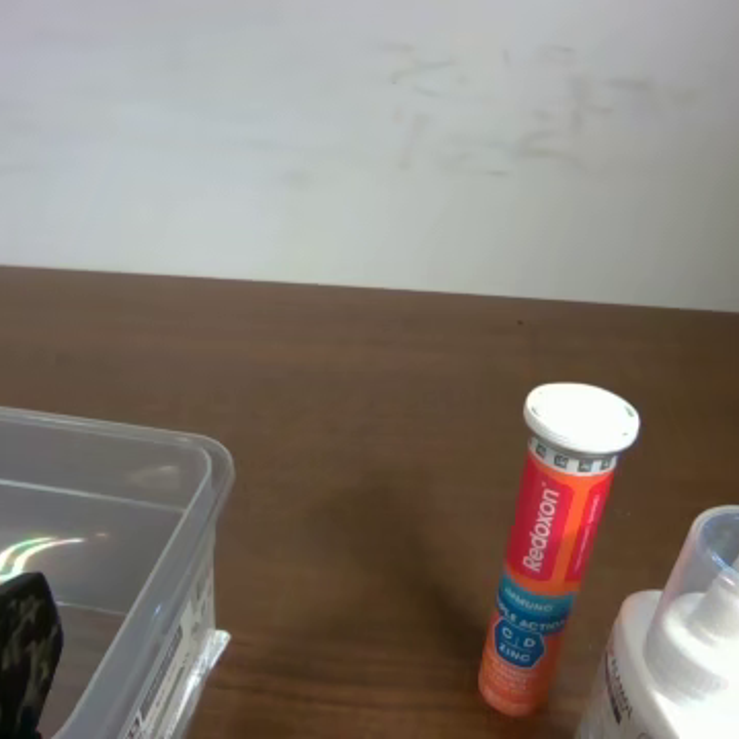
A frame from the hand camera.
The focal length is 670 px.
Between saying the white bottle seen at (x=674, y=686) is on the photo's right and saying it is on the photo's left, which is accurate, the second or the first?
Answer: The first
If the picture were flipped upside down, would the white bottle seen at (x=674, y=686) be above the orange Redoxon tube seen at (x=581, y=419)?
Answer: Yes
